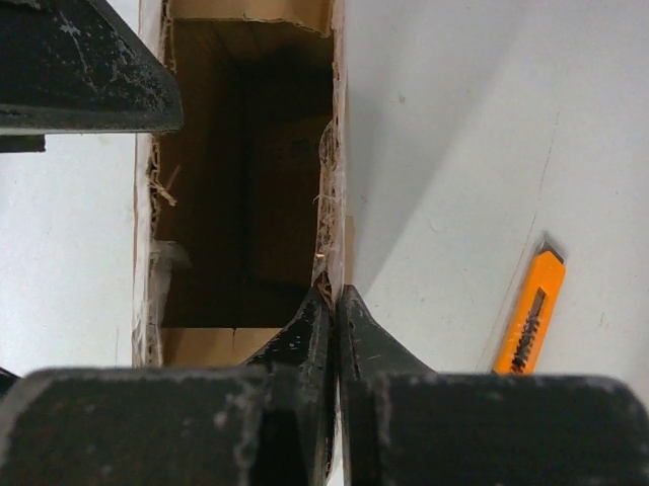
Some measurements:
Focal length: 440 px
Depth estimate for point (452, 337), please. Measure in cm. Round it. 32
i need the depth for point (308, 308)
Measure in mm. 119
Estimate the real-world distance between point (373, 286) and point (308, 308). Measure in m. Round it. 0.21
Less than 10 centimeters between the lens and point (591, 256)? no
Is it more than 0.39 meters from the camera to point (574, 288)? no
